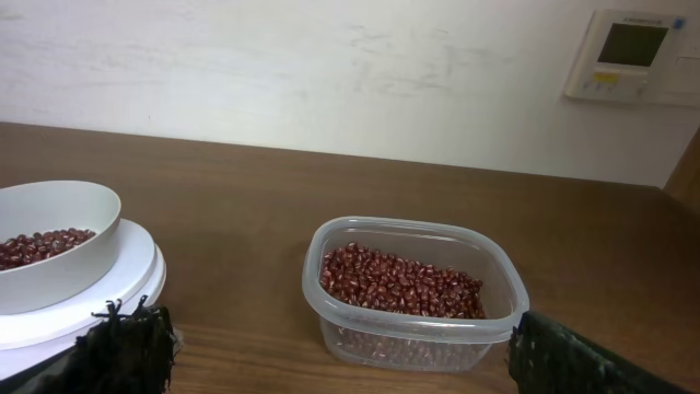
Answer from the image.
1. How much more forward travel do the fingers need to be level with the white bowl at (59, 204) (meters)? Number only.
0.202
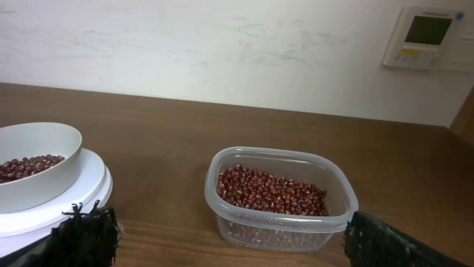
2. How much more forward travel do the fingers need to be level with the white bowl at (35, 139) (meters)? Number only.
0.199
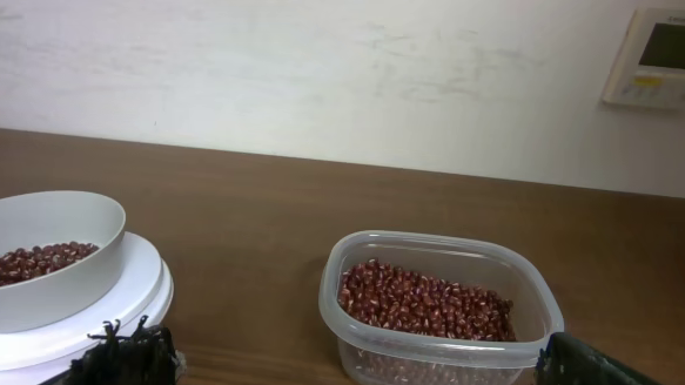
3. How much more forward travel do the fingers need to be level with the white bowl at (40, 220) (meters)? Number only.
0.197
